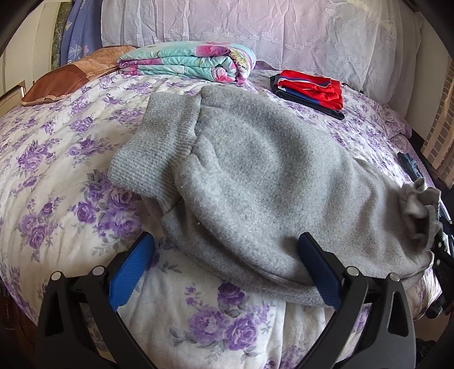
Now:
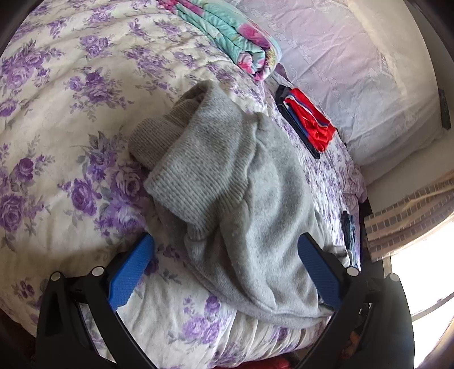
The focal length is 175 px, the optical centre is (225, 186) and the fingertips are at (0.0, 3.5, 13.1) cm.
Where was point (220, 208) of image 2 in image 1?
[173, 171]
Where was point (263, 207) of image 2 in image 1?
[253, 163]
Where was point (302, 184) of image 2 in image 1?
[295, 125]
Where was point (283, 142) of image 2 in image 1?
[238, 95]
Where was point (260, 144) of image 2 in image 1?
[208, 107]
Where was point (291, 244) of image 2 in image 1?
[329, 198]
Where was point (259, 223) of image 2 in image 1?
[258, 183]
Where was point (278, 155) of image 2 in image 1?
[242, 109]
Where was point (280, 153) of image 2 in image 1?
[243, 106]
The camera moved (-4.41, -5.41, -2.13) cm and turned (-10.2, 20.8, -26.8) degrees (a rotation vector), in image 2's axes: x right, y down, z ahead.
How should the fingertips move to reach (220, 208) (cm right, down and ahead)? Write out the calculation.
Match in image 1: (173, 171)
Lens distortion: small
With the camera's turn undone = (173, 171) rotated by (10.2, -20.8, 26.8) degrees = (114, 89)
Parallax in y = 89 − 208 = -119 px
Pixels from centre = 89 − 186 = -97 px
Depth = (focal length × move down − pixels from centre × move ahead) ÷ parallax = (175 × (-5.41) − (-97) × (-2.13)) ÷ (-119) = (-946.75 − 206.61) ÷ (-119) = -1153.36 ÷ (-119) = 9.7 cm
Right of the camera = (x − centre x) × depth ÷ focal length = (220 − 225) × 9.7 ÷ 175 = -0.3 cm
Down from the camera = (y − centre y) × depth ÷ focal length = (208 − 186) × 9.7 ÷ 175 = 1.2 cm
Offset = (right, down, depth) − fingertips = (-0.3, 1.2, 9.7) − (0.0, 3.5, 13.1) = (-0.3, -2.3, -3.4) cm
Between the fingers? no
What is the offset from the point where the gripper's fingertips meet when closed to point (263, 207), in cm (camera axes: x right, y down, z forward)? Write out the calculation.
Match in image 1: (253, 163)
Lens distortion: small
With the camera's turn undone = (253, 163) rotated by (10.2, -20.8, 26.8) degrees = (206, 132)
Parallax in y = 132 − 207 = -75 px
Pixels from centre = 132 − 186 = -54 px
Depth = (focal length × move down − pixels from centre × move ahead) ÷ parallax = (175 × (-5.41) − (-54) × (-2.13)) ÷ (-75) = (-946.75 − 115.02) ÷ (-75) = -1061.77 ÷ (-75) = 14.2 cm
Right of the camera ≈ 3.2 cm
Down from the camera ≈ 1.8 cm
Offset = (right, down, depth) − fingertips = (3.2, 1.8, 14.2) − (0.0, 3.5, 13.1) = (3.2, -1.7, 1.1) cm
Between the fingers? maybe
